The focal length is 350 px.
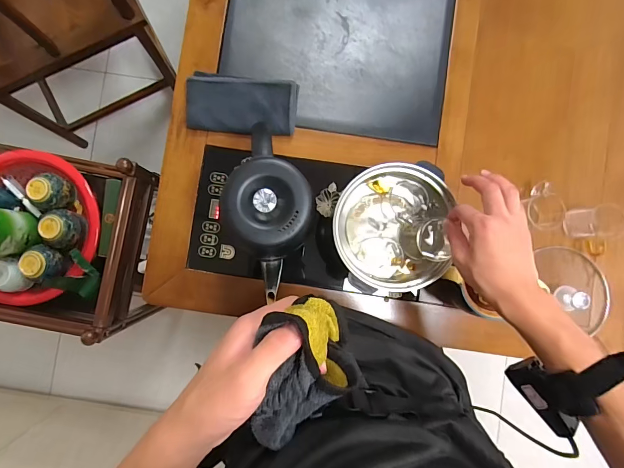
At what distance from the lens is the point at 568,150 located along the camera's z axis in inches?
23.58

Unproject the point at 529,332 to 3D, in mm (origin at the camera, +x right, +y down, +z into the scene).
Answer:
(204, 94, 358)

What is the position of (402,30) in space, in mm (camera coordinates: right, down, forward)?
(145, -333, 596)

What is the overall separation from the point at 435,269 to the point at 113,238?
561mm

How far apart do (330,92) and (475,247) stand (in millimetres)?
341

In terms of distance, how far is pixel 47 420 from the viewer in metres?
0.970

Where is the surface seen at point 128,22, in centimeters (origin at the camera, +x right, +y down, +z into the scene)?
(-44.4, -51.1, 81.3)

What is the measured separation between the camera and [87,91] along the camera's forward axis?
118.3 centimetres

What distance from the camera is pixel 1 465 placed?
77.2cm

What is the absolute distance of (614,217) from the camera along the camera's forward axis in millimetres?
570

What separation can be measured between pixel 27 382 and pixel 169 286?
103.4 cm

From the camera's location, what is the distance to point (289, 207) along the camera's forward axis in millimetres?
405

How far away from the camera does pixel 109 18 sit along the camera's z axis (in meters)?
0.828

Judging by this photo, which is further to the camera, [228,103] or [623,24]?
[623,24]

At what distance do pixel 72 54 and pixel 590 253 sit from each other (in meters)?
1.148

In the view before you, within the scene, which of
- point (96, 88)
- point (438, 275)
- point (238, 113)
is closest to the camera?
point (438, 275)

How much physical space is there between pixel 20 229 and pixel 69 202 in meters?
0.092

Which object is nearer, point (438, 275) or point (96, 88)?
point (438, 275)

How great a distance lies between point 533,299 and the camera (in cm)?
36.2

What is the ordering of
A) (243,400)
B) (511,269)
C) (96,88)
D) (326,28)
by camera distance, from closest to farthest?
(243,400) < (511,269) < (326,28) < (96,88)

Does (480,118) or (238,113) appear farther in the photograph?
(480,118)

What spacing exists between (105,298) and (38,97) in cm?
84.9

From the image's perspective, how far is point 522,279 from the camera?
14.74 inches
